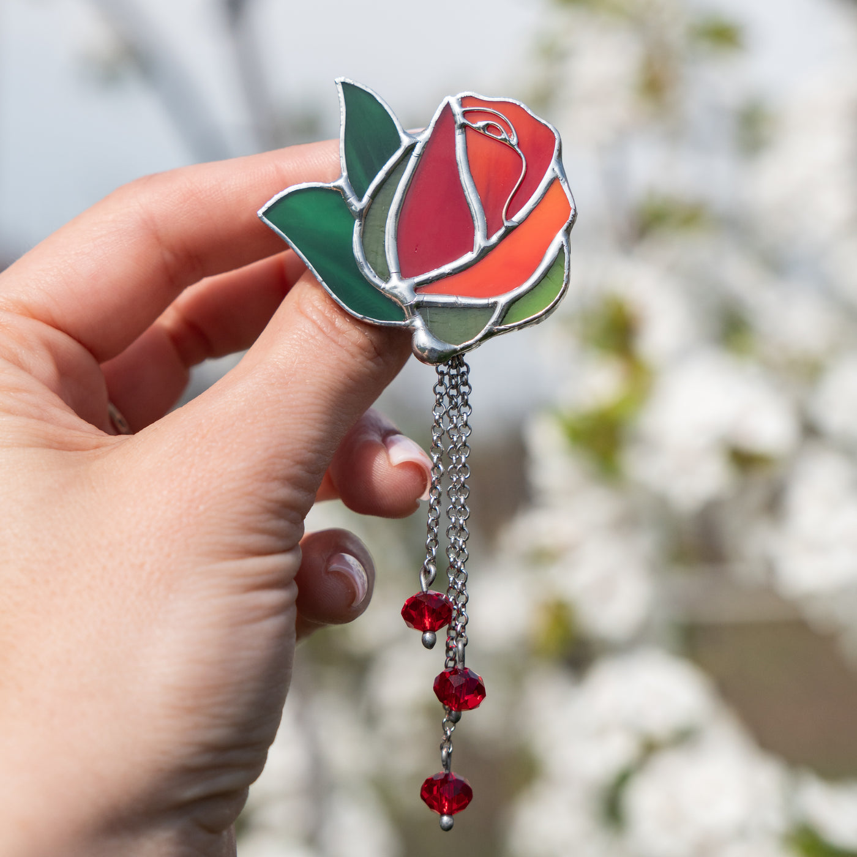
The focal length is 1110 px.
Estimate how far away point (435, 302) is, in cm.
16.7
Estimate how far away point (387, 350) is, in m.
0.164
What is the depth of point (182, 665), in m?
0.143
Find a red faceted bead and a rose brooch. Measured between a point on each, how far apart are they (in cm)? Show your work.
Red faceted bead: pixel (460, 689), depth ≈ 17.0 cm
Rose brooch: pixel (444, 284), depth ≈ 16.9 cm
Gap in the image plane ≈ 6.2 cm
Depth gap = 17.0 - 16.9 = 0.1 cm
Straight-line distance = √(gap in the image plane² + depth gap²) = √(6.2² + 0.1²) = 6.2 cm
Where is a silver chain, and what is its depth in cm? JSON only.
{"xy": [458, 516], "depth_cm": 17.5}
